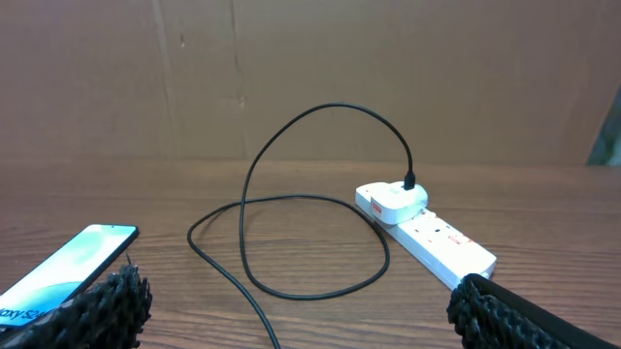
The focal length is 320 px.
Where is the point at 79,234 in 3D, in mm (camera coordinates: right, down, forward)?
(-302, 80, 412)

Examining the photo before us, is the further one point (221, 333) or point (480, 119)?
point (480, 119)

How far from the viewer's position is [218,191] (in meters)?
0.53

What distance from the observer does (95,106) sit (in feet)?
2.07

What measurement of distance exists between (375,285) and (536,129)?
47.1 centimetres

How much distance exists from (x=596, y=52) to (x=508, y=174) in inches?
9.29

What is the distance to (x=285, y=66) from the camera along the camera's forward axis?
56.8cm

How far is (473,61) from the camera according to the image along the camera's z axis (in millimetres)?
537

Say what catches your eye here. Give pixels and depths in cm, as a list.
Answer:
- brown cardboard wall (310, 79): 57.4 cm

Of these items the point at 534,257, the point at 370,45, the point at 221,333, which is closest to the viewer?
the point at 221,333

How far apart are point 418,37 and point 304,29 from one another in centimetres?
19.5

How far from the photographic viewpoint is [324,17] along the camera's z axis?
0.53m

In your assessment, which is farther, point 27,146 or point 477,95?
point 27,146

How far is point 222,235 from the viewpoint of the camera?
420 millimetres

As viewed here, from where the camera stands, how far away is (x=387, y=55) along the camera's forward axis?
0.55m

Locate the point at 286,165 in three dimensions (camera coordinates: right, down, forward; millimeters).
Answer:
(-41, -16, 618)

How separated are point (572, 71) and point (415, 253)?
0.45 meters

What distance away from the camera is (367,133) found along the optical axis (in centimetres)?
60.7
